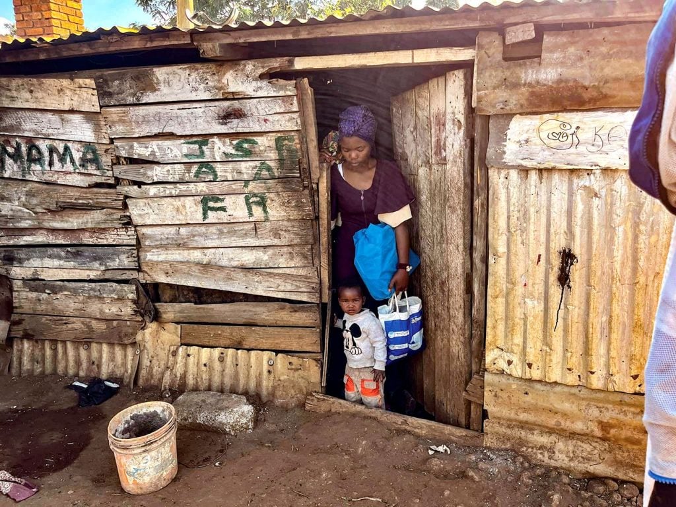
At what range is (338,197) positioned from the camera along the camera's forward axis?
422 centimetres

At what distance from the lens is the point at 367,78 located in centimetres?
466

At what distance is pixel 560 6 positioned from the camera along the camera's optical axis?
292 centimetres

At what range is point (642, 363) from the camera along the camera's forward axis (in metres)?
3.25

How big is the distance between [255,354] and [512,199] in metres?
2.50

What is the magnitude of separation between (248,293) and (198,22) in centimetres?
211

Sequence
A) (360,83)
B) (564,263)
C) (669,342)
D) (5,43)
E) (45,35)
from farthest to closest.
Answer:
(45,35) → (360,83) → (5,43) → (564,263) → (669,342)

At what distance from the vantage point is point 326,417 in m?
4.31

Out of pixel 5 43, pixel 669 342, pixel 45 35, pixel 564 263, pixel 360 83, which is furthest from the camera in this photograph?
pixel 45 35

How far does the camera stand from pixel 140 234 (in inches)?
177

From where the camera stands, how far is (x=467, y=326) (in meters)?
3.85

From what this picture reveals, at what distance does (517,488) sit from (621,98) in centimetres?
250

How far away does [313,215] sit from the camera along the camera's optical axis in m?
4.14

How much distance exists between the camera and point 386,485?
3.55m

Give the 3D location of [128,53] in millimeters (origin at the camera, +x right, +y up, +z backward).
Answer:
(-1705, 1629, -4301)

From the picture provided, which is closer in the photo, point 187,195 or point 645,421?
point 645,421

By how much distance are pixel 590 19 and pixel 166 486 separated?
3.92 meters

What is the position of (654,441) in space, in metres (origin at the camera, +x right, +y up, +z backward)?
(0.73, -0.44, -1.23)

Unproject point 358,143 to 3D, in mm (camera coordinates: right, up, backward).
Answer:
(149, 811, -3904)

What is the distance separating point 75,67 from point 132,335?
238cm

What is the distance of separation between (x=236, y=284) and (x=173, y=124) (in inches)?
53.9

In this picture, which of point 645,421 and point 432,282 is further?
point 432,282
